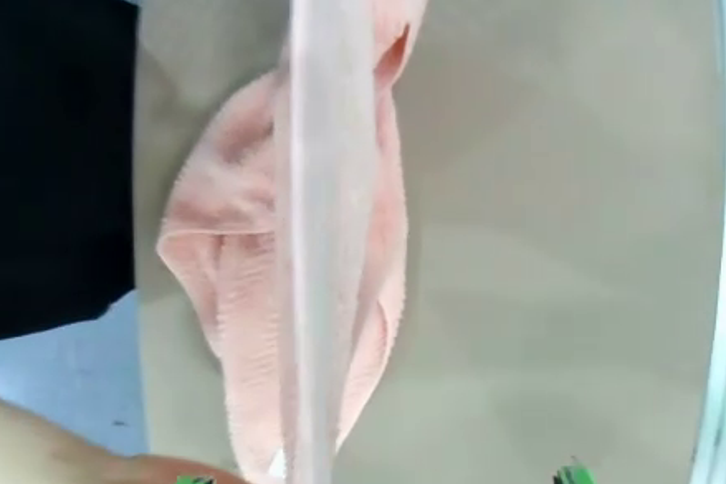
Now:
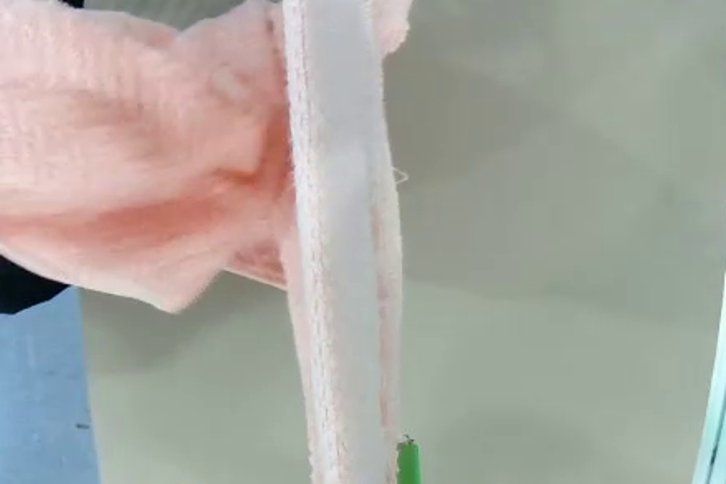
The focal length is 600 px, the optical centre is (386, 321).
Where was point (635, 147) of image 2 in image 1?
[632, 149]
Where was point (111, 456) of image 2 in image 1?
[162, 433]
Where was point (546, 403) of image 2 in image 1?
[557, 379]
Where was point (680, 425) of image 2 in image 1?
[679, 399]
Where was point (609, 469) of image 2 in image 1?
[615, 440]
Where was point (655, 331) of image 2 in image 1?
[654, 312]
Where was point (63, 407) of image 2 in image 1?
[101, 405]
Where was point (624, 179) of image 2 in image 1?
[623, 177]
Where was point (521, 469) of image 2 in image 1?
[536, 439]
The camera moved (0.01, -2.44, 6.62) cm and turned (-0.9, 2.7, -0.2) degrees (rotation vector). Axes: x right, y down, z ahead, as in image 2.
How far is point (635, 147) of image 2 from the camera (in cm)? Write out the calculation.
Same point in image 1: (632, 149)
Lens distortion: too large to triangulate
Estimated depth ≈ 45.1 cm
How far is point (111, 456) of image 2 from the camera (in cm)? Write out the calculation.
Same point in image 1: (162, 433)
Lens distortion: too large to triangulate
Estimated depth ≈ 58.0 cm
